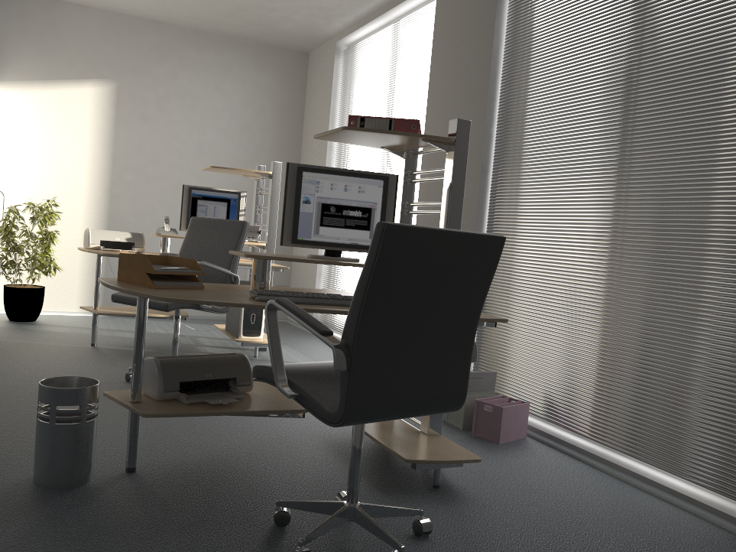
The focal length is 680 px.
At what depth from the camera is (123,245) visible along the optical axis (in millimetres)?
5436

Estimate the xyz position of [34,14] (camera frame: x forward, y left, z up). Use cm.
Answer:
(637, 311, 244)

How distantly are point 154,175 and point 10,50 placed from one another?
1.67 metres

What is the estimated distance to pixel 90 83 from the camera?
6.62 m

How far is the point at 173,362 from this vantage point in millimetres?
2773

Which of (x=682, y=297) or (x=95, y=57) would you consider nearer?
(x=682, y=297)

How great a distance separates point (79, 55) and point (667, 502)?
6289 millimetres

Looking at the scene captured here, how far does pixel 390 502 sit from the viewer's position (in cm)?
260

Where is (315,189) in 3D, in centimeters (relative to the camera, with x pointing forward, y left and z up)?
(306, 24, 39)

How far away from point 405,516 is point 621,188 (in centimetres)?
196

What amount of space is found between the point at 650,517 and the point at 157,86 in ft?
19.8

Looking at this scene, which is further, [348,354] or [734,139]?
[734,139]

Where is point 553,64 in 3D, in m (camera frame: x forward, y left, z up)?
(3.84, -1.06, 1.20)

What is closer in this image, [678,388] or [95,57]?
[678,388]

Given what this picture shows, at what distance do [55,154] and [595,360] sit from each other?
544 cm

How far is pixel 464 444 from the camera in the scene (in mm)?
3447

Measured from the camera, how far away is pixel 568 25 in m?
3.75

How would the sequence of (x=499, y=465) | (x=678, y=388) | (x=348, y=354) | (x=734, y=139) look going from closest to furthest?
(x=348, y=354) → (x=734, y=139) → (x=678, y=388) → (x=499, y=465)

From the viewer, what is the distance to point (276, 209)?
5564mm

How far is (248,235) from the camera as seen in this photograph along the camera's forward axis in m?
5.59

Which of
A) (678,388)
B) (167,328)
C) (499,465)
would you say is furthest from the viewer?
(167,328)

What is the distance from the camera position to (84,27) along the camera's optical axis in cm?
655

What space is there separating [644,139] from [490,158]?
1.25 m
